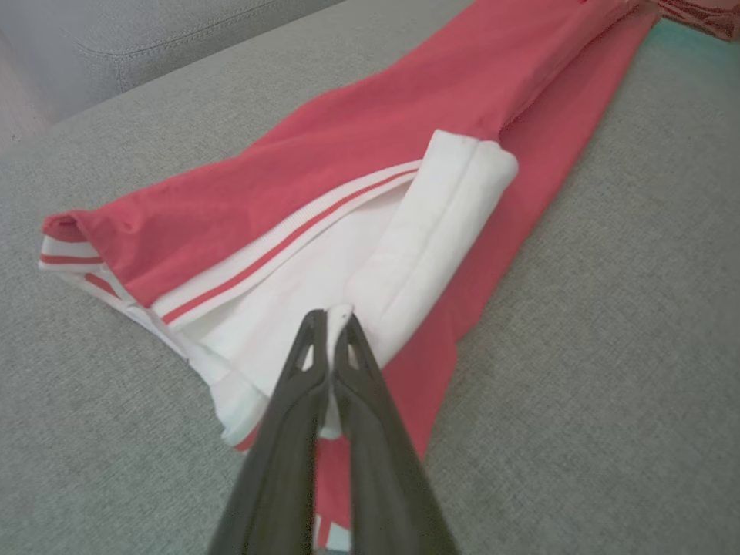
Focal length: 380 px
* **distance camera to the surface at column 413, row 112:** 20.7 cm
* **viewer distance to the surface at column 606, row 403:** 15.3 cm
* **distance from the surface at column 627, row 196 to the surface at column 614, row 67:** 11.4 cm
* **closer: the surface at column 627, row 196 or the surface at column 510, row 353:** the surface at column 510, row 353
